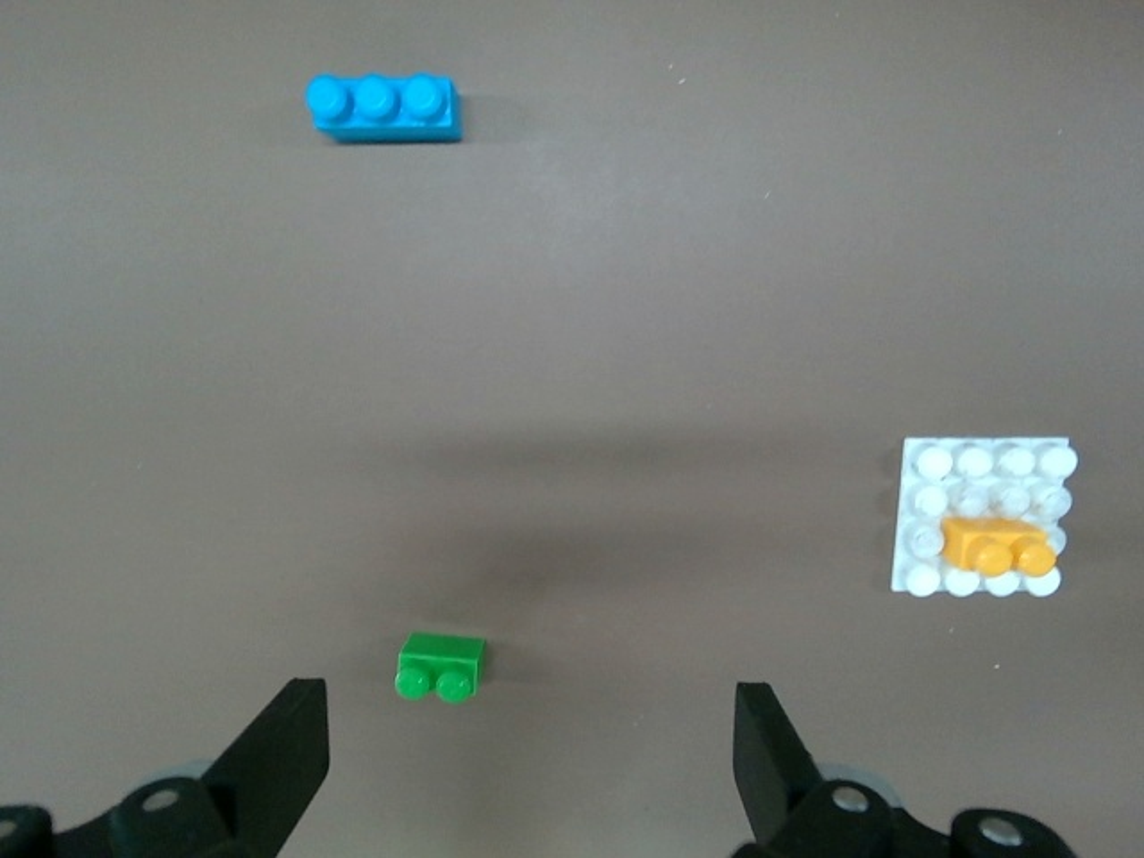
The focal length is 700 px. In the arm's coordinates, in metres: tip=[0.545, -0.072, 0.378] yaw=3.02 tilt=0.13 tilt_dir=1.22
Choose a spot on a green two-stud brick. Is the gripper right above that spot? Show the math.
Green two-stud brick: pixel (442, 665)
Going straight down, the gripper lands at: (578, 409)
Error right in the picture ≈ -0.110 m
Error up in the picture ≈ -0.194 m
Picture right, in the arm's axes = (cos(yaw), sin(yaw)) = (cos(3.02), sin(3.02)) = (-0.993, 0.121)
Picture up, in the arm's axes = (-sin(yaw), cos(yaw)) = (-0.121, -0.993)
Move = error right · picture right + error up · picture up = -0.110 · (-0.993, 0.121) + (-0.194) · (-0.121, -0.993) = (0.133, 0.179) m
Target = tip + move = (0.545, -0.072) + (0.133, 0.179) = (0.678, 0.107) m
Distance to move = √(0.133² + 0.179²) = 0.223 m
Lined up (within 0.02 m)? 0.223 ≥ 0.02, so no
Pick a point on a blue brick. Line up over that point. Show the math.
Blue brick: pixel (381, 106)
Going straight down, the gripper lands at: (578, 409)
Error right in the picture ≈ -0.125 m
Error up in the picture ≈ 0.215 m
Picture right, in the arm's axes = (cos(yaw), sin(yaw)) = (cos(3.02), sin(3.02)) = (-0.993, 0.121)
Picture up, in the arm's axes = (-sin(yaw), cos(yaw)) = (-0.121, -0.993)
Move = error right · picture right + error up · picture up = -0.125 · (-0.993, 0.121) + 0.215 · (-0.121, -0.993) = (0.098, -0.229) m
Target = tip + move = (0.545, -0.072) + (0.098, -0.229) = (0.643, -0.301) m
Distance to move = √(0.098² + (-0.229)²) = 0.249 m
Lined up before moving (within 0.02 m)? 0.249 ≥ 0.02, so no
